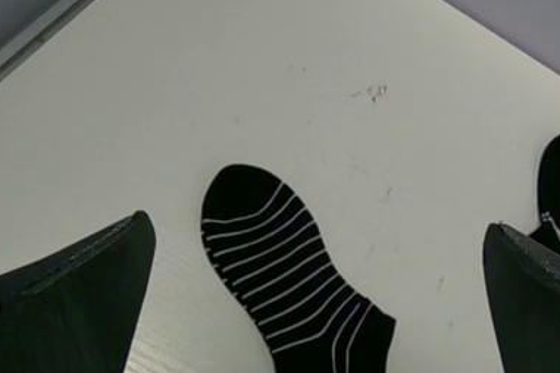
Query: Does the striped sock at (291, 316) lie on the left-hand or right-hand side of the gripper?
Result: left
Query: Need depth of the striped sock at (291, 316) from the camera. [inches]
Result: 16.2 inches
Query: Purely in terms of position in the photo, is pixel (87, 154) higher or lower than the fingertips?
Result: higher
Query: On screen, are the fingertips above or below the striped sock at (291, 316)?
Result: above
